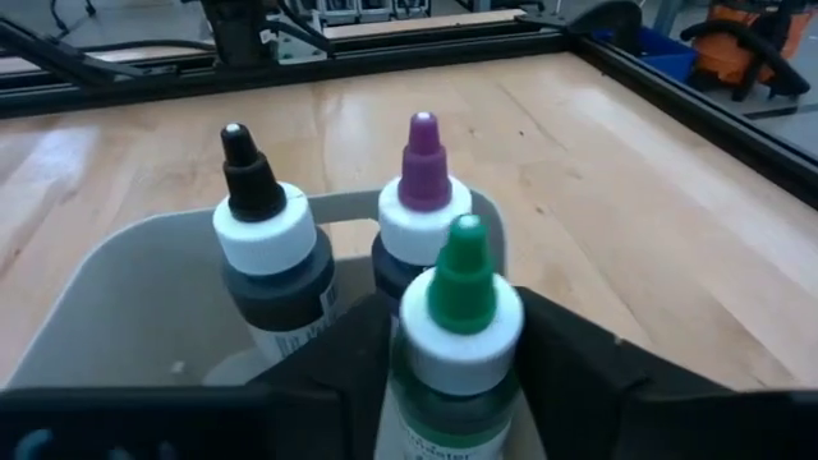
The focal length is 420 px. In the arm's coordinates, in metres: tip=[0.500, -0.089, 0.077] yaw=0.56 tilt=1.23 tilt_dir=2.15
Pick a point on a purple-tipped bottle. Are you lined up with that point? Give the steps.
Purple-tipped bottle: at (419, 210)
Where the gripper would land if lowered straight down: (447, 444)
Error right in the image ≈ -0.008 m
Error up in the image ≈ 0.019 m
Image right, in the arm's axes = (cos(yaw), sin(yaw)) = (cos(0.56), sin(0.56)) = (0.847, 0.531)
Image up, in the arm's axes = (-sin(yaw), cos(yaw)) = (-0.531, 0.847)
Move = error right · image right + error up · image up = -0.008 · (0.847, 0.531) + 0.019 · (-0.531, 0.847) = (-0.017, 0.012) m
Goal = tip + move = (0.500, -0.089) + (-0.017, 0.012) = (0.483, -0.077) m
Distance to move = √((-0.017)² + 0.012²) = 0.021 m
Lined up (within 0.02 m)? 0.021 ≥ 0.02, so no
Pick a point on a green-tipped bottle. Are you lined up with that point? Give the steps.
Green-tipped bottle: at (456, 334)
Where the gripper would land if lowered straight down: (447, 444)
Error right in the image ≈ -0.001 m
Error up in the image ≈ -0.020 m, after correcting for the viewing angle (in raw pixels, the point is above the landing spot)
Image right, in the arm's axes = (cos(yaw), sin(yaw)) = (cos(0.56), sin(0.56)) = (0.847, 0.531)
Image up, in the arm's axes = (-sin(yaw), cos(yaw)) = (-0.531, 0.847)
Move = error right · image right + error up · image up = -0.001 · (0.847, 0.531) + (-0.020) · (-0.531, 0.847) = (0.010, -0.017) m
Goal = tip + move = (0.500, -0.089) + (0.010, -0.017) = (0.510, -0.106) m
Distance to move = √(0.010² + (-0.017)²) = 0.01972 m
Lined up (within 0.02 m)? 0.01972 < 0.02, so yes
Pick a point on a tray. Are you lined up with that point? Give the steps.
Tray: at (88, 288)
Where the gripper would land if lowered straight down: (447, 444)
Error right in the image ≈ -0.111 m
Error up in the image ≈ 0.013 m
Image right, in the arm's axes = (cos(yaw), sin(yaw)) = (cos(0.56), sin(0.56)) = (0.847, 0.531)
Image up, in the arm's axes = (-sin(yaw), cos(yaw)) = (-0.531, 0.847)
Move = error right · image right + error up · image up = -0.111 · (0.847, 0.531) + 0.013 · (-0.531, 0.847) = (-0.101, -0.048) m
Goal = tip + move = (0.500, -0.089) + (-0.101, -0.048) = (0.399, -0.137) m
Distance to move = √((-0.101)² + (-0.048)²) = 0.112 m
Lined up (within 0.02 m)? 0.112 ≥ 0.02, so no
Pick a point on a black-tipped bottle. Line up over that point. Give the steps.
Black-tipped bottle: at (266, 256)
Where the gripper would land if lowered straight down: (447, 444)
Error right in the image ≈ -0.051 m
Error up in the image ≈ 0.012 m
Image right, in the arm's axes = (cos(yaw), sin(yaw)) = (cos(0.56), sin(0.56)) = (0.847, 0.531)
Image up, in the arm's axes = (-sin(yaw), cos(yaw)) = (-0.531, 0.847)
Move = error right · image right + error up · image up = -0.051 · (0.847, 0.531) + 0.012 · (-0.531, 0.847) = (-0.050, -0.017) m
Goal = tip + move = (0.500, -0.089) + (-0.050, -0.017) = (0.450, -0.106) m
Distance to move = √((-0.050)² + (-0.017)²) = 0.053 m
Lined up already (within 0.02 m)? 0.053 ≥ 0.02, so no
